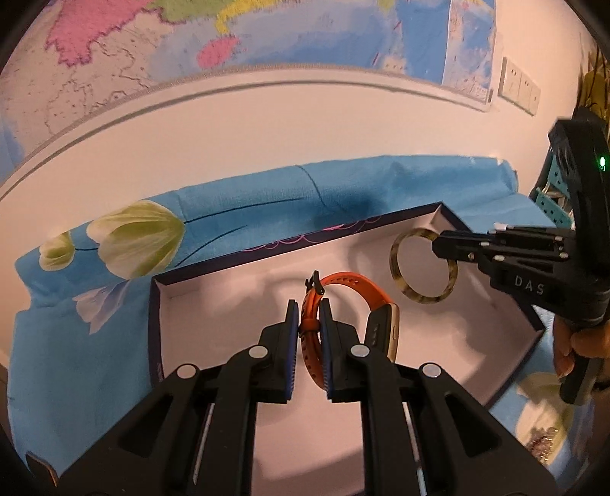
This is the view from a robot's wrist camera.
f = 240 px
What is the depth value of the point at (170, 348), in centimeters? 13.7 centimeters.
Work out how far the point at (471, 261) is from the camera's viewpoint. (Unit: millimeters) 139 millimeters.
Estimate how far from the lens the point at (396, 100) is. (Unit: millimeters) 229 millimeters.
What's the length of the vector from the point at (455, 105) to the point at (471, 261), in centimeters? 27.1 centimeters.
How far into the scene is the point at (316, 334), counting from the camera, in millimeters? 115 millimeters.
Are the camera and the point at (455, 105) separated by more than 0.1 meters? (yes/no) Yes.
